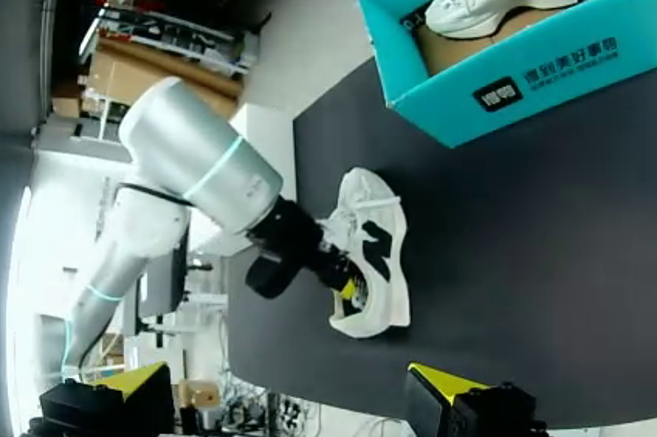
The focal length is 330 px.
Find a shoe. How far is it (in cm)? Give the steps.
Location: (366, 225)
Endpoints: (360, 167), (373, 336)
Size in the image = √((373 - 360)² + (336 - 167)²) = 169 px
True size ≈ 27.4 cm
Depth = focal length · true size / size in the image = 330 · 27.4 / 169 = 53.5 cm
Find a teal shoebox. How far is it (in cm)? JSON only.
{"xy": [527, 58], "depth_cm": 23.4}
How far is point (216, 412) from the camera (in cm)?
230.6
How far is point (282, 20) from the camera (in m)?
2.727
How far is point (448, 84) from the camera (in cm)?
30.7
